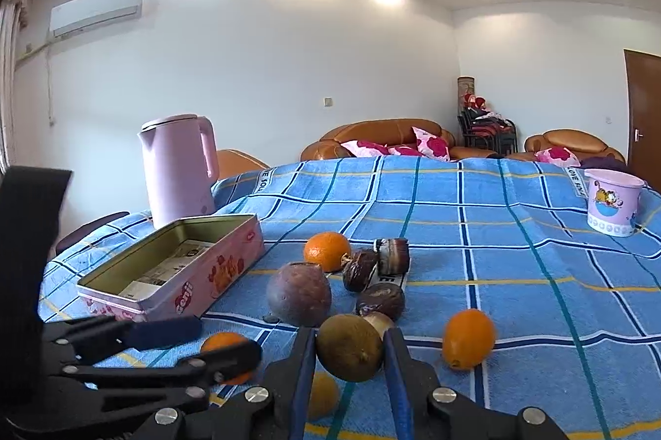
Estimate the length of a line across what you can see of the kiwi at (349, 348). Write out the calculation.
Actual span ~ 2.7 cm
Edge pixels: (349, 314), (349, 382)
Apparent span = 382 - 314 = 68 px
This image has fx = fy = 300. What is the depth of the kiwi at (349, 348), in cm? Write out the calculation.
Depth = focal length * actual span / apparent span = 300 * 2.7 / 68 = 11.9 cm
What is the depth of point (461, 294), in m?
0.242
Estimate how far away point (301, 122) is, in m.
2.585
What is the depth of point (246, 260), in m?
0.327
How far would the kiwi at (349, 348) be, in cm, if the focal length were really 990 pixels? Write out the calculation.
Depth = focal length * actual span / apparent span = 990 * 2.7 / 68 = 39.3 cm
